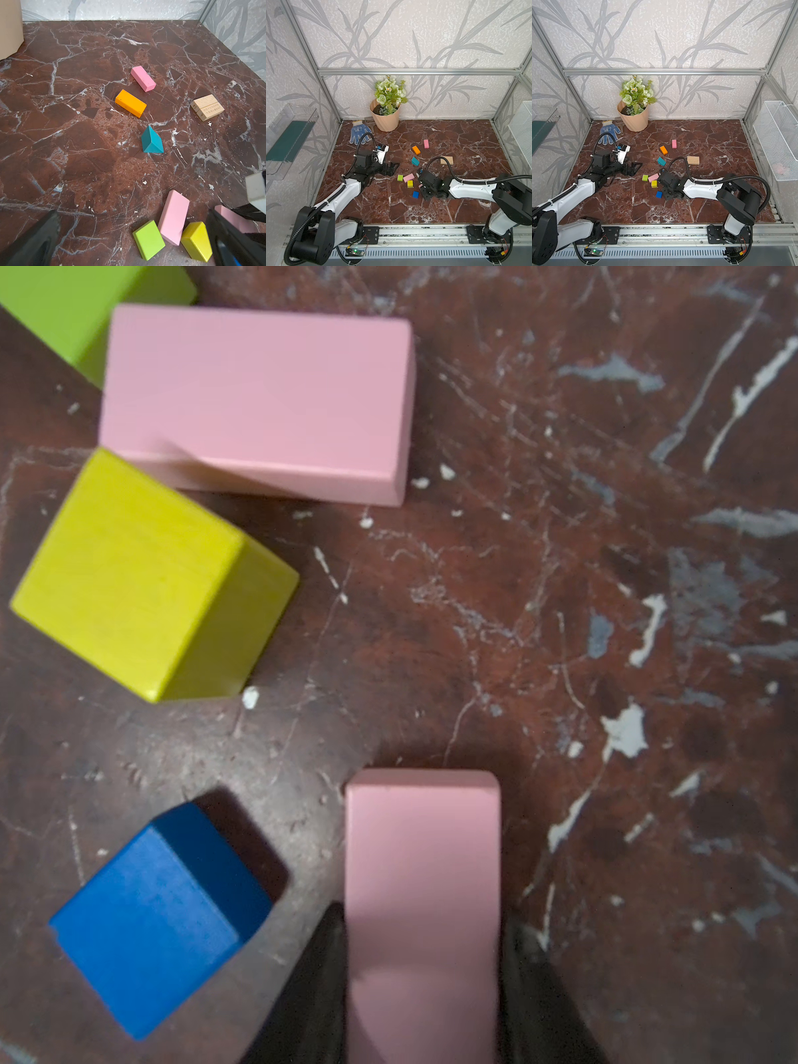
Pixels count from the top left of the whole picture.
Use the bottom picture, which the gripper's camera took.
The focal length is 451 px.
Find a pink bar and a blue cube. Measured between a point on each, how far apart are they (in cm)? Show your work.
Pink bar: pixel (420, 839), depth ≈ 8.5 cm
Blue cube: pixel (153, 914), depth ≈ 8.8 cm
Difference across the image ≈ 5.4 cm
Depth difference = 8.8 - 8.5 = 0.3 cm
Total distance = √(difference across the image² + depth difference²) = √(5.4² + 0.3²) = 5.4 cm
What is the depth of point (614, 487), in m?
0.098
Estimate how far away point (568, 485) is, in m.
0.098
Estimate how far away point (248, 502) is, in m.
0.103
